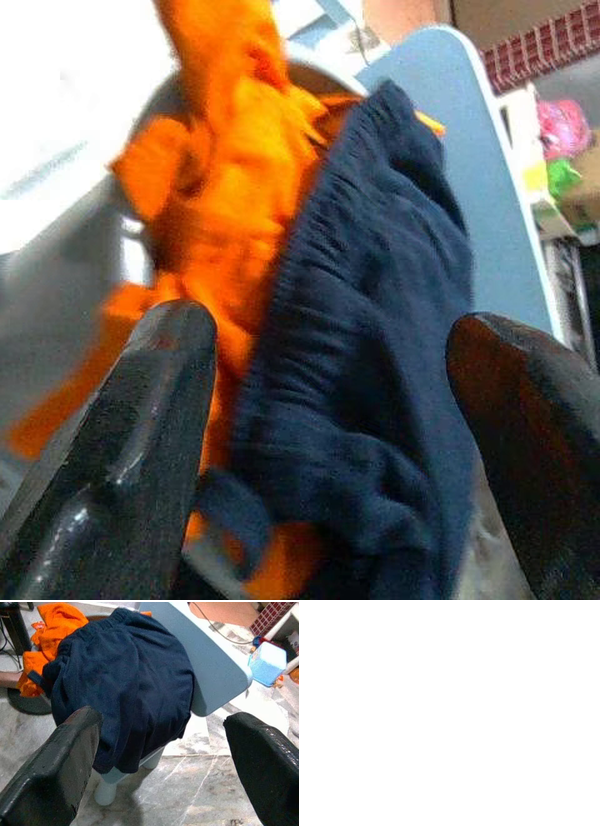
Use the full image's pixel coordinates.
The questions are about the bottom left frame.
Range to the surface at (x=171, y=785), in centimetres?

88.4

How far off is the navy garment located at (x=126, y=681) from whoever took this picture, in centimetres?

31.9

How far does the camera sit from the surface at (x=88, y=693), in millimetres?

279

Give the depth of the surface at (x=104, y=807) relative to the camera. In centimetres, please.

76.1

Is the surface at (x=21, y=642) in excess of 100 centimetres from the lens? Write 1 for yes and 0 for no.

0

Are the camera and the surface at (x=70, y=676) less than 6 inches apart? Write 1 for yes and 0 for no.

0

